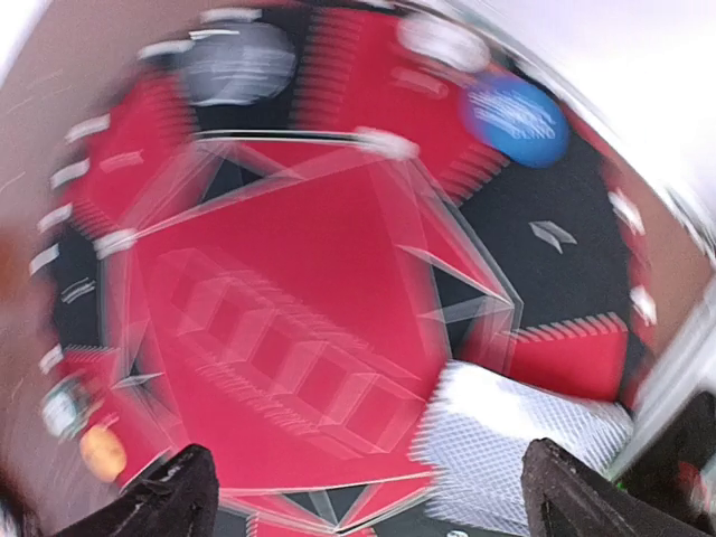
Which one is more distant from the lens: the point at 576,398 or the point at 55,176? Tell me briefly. My answer is the point at 55,176.
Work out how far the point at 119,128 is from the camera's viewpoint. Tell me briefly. Depth: 10 inches.
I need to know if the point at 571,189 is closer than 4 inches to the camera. No
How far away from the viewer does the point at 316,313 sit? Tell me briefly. About 9 inches from the camera.
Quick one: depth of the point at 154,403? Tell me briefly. The camera is 10 inches from the point at 154,403.
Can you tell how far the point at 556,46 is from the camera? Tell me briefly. I'd estimate 8 inches.
